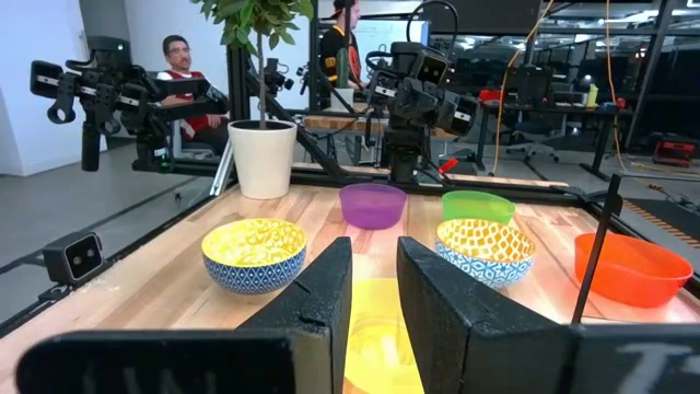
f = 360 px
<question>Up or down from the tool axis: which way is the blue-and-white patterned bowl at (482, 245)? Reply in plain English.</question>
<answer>In the tool frame, the vertical direction toward the blue-and-white patterned bowl at (482, 245) is down.</answer>
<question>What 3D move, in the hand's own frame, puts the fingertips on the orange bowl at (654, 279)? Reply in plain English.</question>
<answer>In the gripper's frame, the offset from the fingertips to the orange bowl at (654, 279) is 0.329 m right, 0.163 m down and 0.239 m forward.</answer>
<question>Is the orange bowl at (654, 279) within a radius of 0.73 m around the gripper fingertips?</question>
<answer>Yes.</answer>
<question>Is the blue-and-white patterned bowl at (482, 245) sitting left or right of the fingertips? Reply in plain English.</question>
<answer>To center on the blue-and-white patterned bowl at (482, 245), the arm must translate right.</answer>
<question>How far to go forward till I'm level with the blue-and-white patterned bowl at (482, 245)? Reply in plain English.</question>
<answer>The gripper's remaining advance to be level with the blue-and-white patterned bowl at (482, 245) is 0.347 m.</answer>
